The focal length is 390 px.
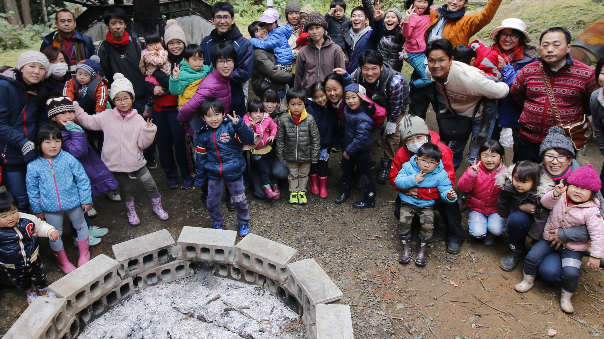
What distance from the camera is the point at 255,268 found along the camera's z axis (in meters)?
3.38

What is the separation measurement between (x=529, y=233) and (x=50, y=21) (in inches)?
729

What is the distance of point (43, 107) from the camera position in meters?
3.69

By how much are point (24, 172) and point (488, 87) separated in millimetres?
4728

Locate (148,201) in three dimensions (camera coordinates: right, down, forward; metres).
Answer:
(-1.95, 0.39, 4.78)

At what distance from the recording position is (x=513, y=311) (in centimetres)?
348

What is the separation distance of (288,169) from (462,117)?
2022 millimetres

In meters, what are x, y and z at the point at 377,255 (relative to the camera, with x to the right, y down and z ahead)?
(0.71, 0.82, 4.03)

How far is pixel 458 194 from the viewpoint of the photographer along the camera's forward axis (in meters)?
4.45

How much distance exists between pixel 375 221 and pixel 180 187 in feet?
8.17

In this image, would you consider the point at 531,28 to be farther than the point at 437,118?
Yes

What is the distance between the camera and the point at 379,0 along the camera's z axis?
12.1 metres

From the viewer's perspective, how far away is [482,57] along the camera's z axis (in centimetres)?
440

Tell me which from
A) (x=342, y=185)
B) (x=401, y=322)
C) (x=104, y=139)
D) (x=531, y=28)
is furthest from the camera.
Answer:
(x=531, y=28)

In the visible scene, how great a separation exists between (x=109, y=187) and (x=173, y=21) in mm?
2091

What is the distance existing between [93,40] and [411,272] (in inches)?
262

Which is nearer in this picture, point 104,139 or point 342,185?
point 104,139

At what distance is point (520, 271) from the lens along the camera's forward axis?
3881mm

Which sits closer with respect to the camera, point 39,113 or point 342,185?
point 39,113

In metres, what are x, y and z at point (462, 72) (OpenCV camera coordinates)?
(1.63, -1.02, 4.15)

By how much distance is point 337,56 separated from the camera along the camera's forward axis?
4.82 metres

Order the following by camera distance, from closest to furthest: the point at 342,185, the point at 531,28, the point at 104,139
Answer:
1. the point at 104,139
2. the point at 342,185
3. the point at 531,28

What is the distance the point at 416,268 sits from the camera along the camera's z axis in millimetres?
3895
